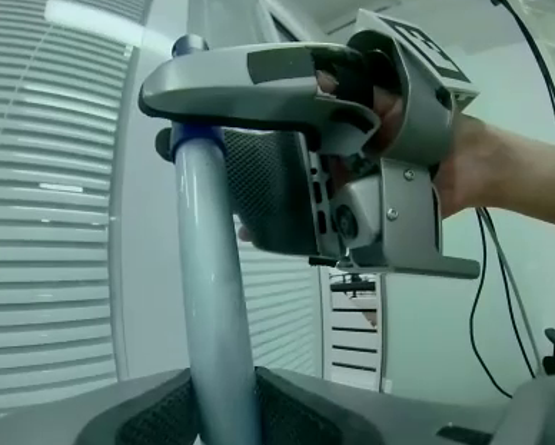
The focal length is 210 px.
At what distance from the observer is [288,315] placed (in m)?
0.444

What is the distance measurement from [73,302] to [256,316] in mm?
292

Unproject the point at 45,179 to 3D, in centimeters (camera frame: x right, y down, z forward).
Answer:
(-23.5, -5.9, 14.6)

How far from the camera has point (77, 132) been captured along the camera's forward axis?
183mm

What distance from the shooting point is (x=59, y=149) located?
163 millimetres

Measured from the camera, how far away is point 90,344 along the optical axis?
14.2cm

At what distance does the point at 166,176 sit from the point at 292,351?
42.9 centimetres

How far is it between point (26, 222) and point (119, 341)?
6.42 inches

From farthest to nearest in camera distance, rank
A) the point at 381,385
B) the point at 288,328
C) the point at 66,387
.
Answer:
the point at 381,385 > the point at 288,328 > the point at 66,387

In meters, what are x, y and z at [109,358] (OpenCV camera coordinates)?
(-0.171, 0.142, 0.152)

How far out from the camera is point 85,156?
18.6cm

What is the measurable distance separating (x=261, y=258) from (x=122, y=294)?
26.0 cm

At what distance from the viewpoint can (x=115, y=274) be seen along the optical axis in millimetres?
184

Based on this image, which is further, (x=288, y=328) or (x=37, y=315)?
(x=288, y=328)

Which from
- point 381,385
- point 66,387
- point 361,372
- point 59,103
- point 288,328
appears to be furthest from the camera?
point 361,372

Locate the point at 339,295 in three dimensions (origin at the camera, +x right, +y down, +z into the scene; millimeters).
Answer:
(543, 597, 1795)

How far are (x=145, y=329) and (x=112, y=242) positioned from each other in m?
0.109

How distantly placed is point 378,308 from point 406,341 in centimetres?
28.5

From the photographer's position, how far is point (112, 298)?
175mm

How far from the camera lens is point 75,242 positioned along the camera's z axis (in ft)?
0.521

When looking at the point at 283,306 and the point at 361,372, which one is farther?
the point at 361,372

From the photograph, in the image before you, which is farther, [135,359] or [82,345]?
[135,359]

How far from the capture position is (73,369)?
0.390 ft
